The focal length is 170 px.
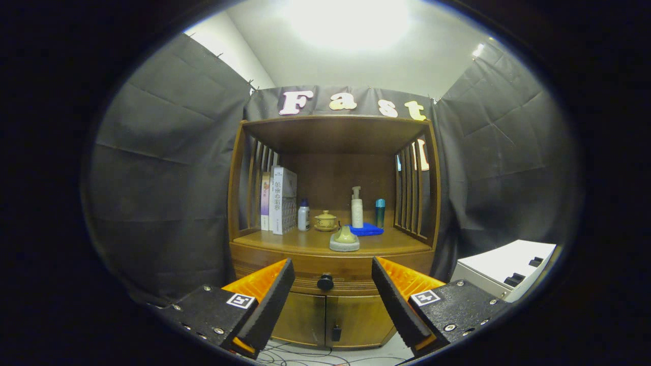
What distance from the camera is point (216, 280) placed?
719mm

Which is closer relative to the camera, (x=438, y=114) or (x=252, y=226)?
(x=252, y=226)

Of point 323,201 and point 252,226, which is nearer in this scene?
point 252,226

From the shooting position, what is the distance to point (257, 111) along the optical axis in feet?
3.909

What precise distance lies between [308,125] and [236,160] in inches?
9.37

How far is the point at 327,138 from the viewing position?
0.557 meters

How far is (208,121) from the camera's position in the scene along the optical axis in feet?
2.698

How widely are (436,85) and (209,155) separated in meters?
3.123

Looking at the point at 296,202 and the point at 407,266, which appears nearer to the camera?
the point at 407,266

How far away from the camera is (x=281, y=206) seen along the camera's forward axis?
1.722 ft

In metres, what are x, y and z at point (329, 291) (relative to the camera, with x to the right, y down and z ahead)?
(0.000, 0.298, 0.351)

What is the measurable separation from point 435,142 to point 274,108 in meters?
1.343

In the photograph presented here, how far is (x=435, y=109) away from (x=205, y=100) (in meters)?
1.951

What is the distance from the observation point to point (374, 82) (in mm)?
2090

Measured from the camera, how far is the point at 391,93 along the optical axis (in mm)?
1312

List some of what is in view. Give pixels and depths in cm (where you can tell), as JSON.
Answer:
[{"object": "cabinet", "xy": [325, 315]}, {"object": "drawer knob", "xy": [325, 281], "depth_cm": 31.4}, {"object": "brush", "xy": [345, 239], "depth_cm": 38.6}, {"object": "bench", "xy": [386, 246], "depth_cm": 40.7}]

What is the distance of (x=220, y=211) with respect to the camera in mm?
895

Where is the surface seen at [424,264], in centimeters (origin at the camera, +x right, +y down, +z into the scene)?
(24.4, 22.2, 33.8)
